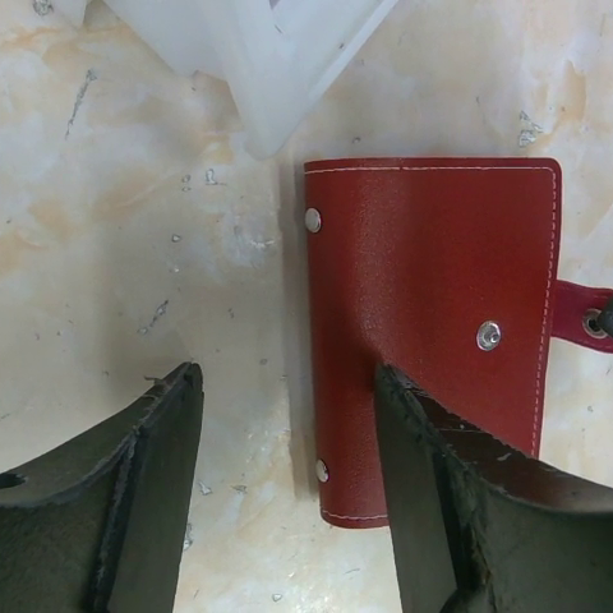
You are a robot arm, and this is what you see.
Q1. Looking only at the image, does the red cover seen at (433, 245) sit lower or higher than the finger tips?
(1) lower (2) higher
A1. (2)

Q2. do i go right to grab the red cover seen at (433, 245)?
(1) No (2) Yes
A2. (2)

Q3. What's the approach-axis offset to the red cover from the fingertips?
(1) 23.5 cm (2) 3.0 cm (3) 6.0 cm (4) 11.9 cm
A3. (2)

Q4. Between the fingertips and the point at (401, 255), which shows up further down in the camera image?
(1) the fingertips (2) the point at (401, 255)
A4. (1)

